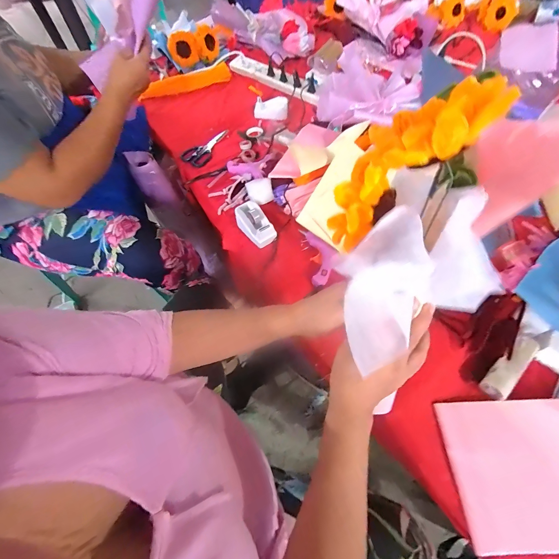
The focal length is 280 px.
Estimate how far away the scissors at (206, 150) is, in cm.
78.5
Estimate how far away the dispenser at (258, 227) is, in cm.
61.9
